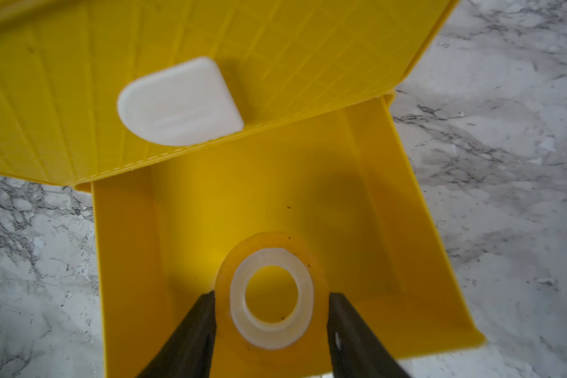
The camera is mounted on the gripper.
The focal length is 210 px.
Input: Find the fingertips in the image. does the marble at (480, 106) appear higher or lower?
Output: higher
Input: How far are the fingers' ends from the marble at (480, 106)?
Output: 216mm
